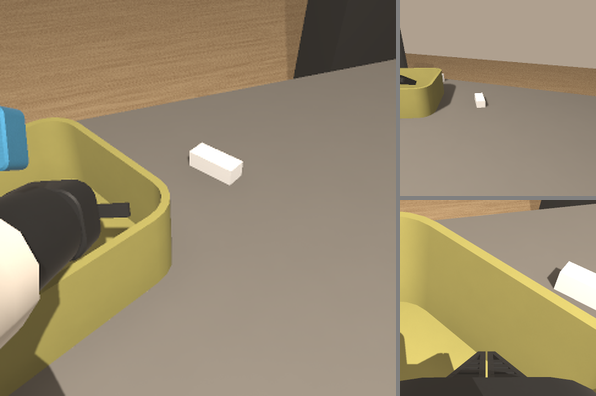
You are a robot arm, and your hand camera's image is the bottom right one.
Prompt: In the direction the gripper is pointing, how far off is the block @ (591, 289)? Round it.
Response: 15 centimeters

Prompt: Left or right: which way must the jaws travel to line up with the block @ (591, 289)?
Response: right

